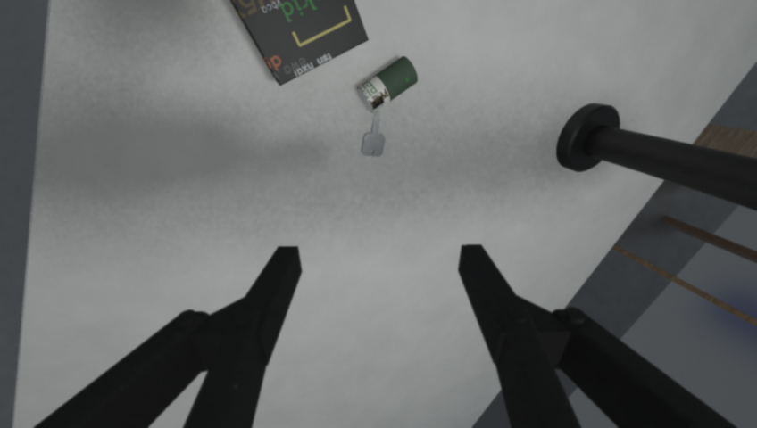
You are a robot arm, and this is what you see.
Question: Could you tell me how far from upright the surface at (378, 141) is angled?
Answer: roughly 90°

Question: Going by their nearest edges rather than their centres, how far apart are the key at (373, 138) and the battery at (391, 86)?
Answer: roughly 0.3 inches

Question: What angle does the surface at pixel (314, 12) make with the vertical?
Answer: roughly 90°

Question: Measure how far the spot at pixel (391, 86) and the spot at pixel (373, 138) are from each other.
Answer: roughly 2.2 inches

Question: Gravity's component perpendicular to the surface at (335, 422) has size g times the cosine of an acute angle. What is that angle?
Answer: roughly 0°

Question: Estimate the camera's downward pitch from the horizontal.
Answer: roughly 55°

